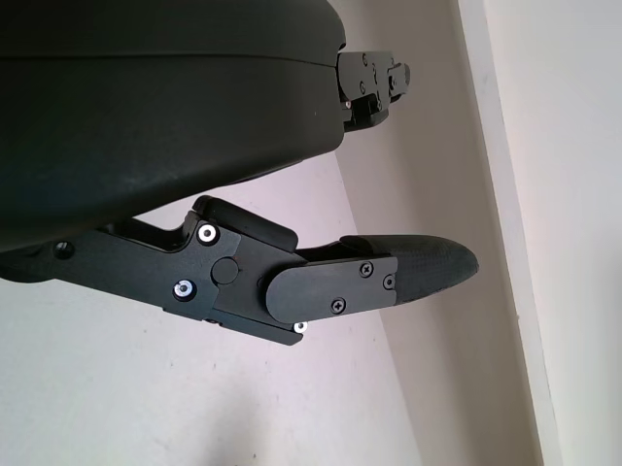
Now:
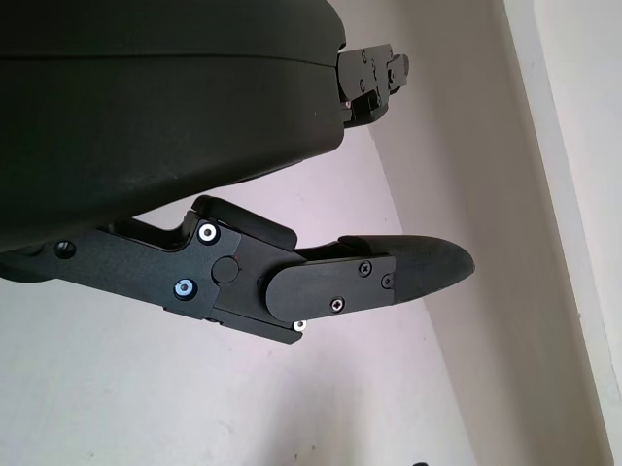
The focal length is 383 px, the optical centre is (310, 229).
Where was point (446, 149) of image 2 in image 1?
[402, 156]
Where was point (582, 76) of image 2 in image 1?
[529, 93]
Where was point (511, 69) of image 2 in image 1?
[465, 82]
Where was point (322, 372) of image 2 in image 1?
[266, 378]
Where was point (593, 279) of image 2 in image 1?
[531, 285]
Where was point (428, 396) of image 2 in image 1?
[374, 396]
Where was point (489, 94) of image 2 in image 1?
[444, 105]
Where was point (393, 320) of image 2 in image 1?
[343, 323]
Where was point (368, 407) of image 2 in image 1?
[313, 410]
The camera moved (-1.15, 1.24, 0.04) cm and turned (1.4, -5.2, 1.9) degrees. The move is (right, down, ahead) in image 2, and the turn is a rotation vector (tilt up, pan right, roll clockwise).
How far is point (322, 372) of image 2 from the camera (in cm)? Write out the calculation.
In image 1: (266, 378)
Lens distortion: small
Without the rotation = (266, 378) rotated by (-1.4, 5.2, -1.9) degrees = (306, 389)
Shift in y = 389 - 372 = 17 px
Pixels from centre = 389 - 229 = 160 px
Depth = (focal length * move down - pixels from centre * move ahead) / shift = (383 * 1.24 - 160 * 0.04) / 17 = (474.92 - 6.4) / 17 = 468.52 / 17 = 27.6 cm
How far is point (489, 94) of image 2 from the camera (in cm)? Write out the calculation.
In image 1: (444, 105)
Lens distortion: small
Without the rotation = (444, 105) rotated by (-1.4, 5.2, -1.9) degrees = (479, 106)
Shift in y = 106 - 94 = 12 px
Pixels from centre = 106 - 229 = -123 px
Depth = (focal length * move down - pixels from centre * move ahead) / shift = (383 * 1.24 - (-123) * 0.04) / 12 = (474.92 - (-4.92)) / 12 = 479.84 / 12 = 40.0 cm
